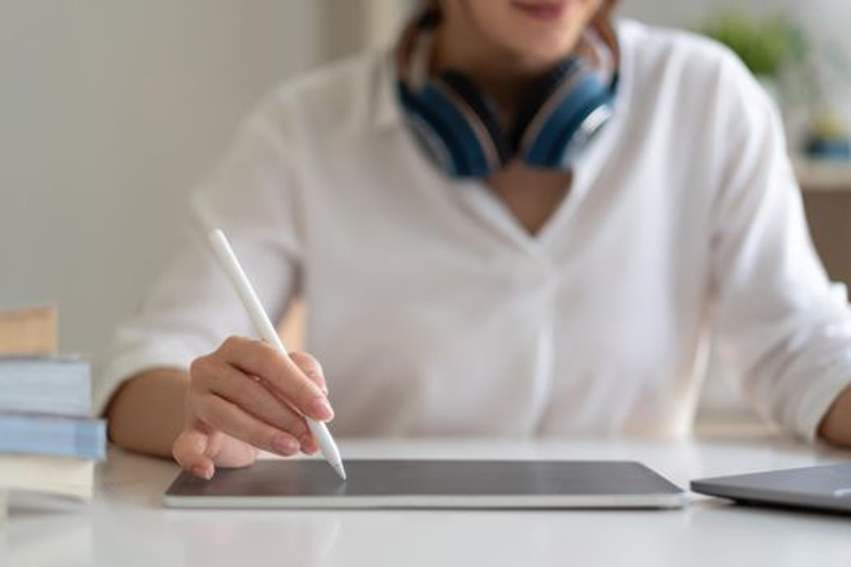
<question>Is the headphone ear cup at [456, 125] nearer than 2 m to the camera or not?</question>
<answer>Yes</answer>
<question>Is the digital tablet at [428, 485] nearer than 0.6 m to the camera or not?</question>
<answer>No</answer>
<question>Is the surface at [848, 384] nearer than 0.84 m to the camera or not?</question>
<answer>No</answer>
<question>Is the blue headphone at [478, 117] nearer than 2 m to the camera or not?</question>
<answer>Yes</answer>
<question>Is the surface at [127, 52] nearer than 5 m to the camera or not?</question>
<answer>Yes</answer>
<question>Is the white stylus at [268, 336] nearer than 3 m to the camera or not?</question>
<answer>Yes</answer>
